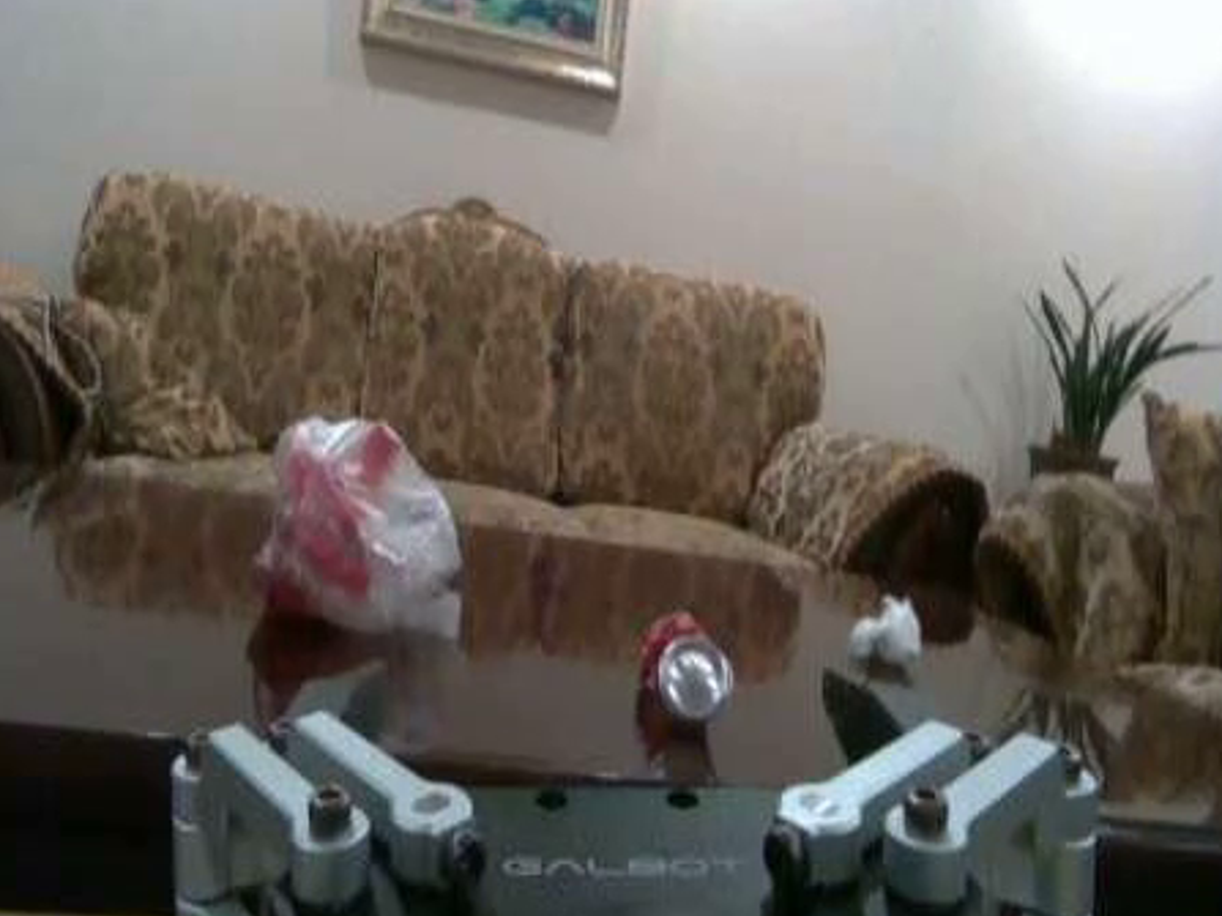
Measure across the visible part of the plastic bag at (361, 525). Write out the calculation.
Real size ≈ 16.2 cm
Opposite edges: (275, 518), (455, 533)
Size in pixels = √((455 - 275)² + (533 - 518)²) = 181 px
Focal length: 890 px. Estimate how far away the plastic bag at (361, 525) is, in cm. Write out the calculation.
Depth = focal length × real size / size in pixels = 890 × 16.2 / 181 = 79.7 cm
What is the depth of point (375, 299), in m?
2.405
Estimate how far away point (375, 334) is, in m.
2.385
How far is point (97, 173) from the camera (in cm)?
254.6
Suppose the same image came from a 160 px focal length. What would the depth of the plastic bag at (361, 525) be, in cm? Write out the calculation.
Depth = focal length × real size / size in pixels = 160 × 16.2 / 181 = 14.3 cm
